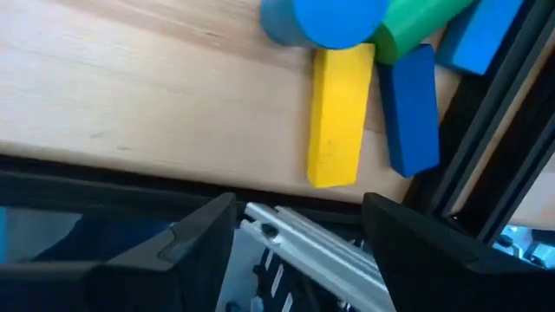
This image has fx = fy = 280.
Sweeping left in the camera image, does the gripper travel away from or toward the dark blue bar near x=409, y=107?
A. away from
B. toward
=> A.
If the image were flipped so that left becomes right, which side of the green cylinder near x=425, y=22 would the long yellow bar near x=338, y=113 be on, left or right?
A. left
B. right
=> B.
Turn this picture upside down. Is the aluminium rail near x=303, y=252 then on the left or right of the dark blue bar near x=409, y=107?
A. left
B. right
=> B.
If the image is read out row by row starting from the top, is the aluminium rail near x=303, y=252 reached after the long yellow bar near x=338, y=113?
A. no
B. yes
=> B.
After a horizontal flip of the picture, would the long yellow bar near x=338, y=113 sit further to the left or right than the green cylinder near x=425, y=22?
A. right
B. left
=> A.
